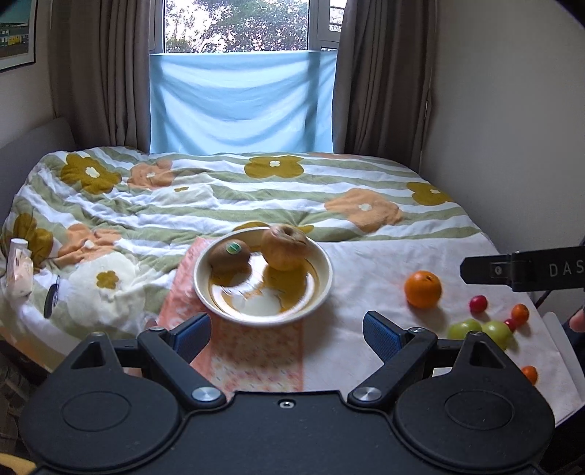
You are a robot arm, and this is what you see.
Input: What's the straight distance from the cream bowl near (318,289) over to the kiwi near (229,258) (centimetres)? Digits only.
Output: 13.7
Input: Note to self: check how much farther the flowered quilt near (219,197) is from the camera than the pink printed cloth near (252,358). (Unit: centimetres) Digits only.
Output: 68.1
Input: Tell me how far into the scene the point at (489,417) sits, measured from the camera. (Unit: centimetres) Digits only.
Output: 4.2
Input: How far into the scene is the kiwi near (229,258), counting from the camera (centimetres)? Digits only.
Output: 39.8
Input: In this picture, how far from the camera is the orange near (422,289) (centimetres)? Digits only.
Output: 35.3
Input: how far away is the point at (215,103) from the camera in this shot
(Unit: centimetres) Digits only.
Output: 139.6
Input: Depth reading at the white cloth near (366,263) (centimetres)? Digits only.
Output: 44.9
